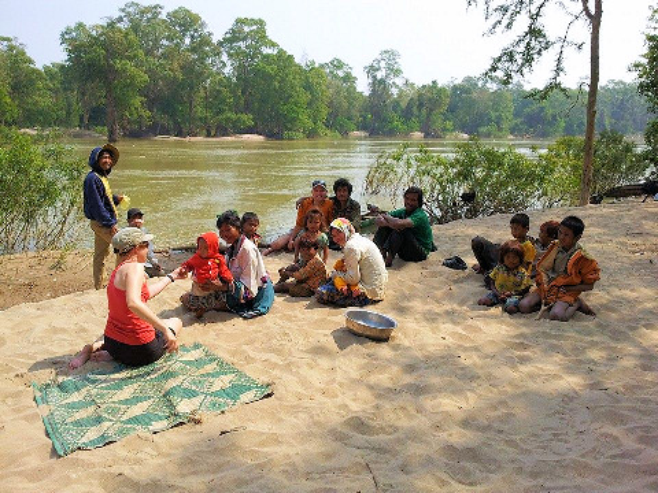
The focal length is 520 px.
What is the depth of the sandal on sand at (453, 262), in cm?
634.6
